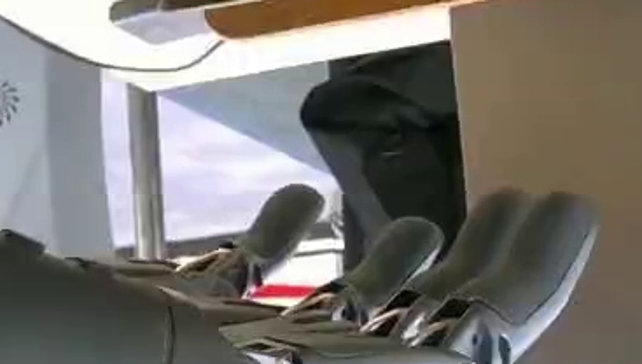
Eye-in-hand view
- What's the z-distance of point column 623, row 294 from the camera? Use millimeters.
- approximately 263 mm
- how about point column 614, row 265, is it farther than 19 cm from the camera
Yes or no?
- yes
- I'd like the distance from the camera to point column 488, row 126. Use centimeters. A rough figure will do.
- approximately 31 cm
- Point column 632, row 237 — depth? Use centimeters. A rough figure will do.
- approximately 27 cm
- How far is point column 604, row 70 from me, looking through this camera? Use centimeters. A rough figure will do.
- approximately 31 cm
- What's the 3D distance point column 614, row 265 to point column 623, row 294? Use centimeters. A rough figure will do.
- approximately 1 cm
